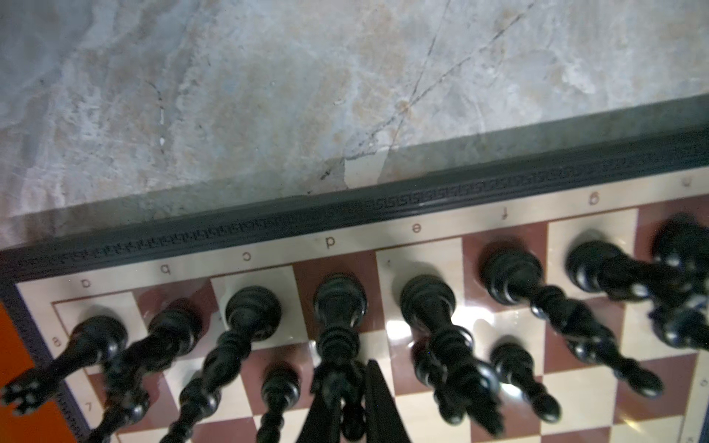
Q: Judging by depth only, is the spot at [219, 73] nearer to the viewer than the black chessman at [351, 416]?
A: no
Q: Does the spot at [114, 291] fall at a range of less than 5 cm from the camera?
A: no
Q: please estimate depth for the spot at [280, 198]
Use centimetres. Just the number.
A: 10.0
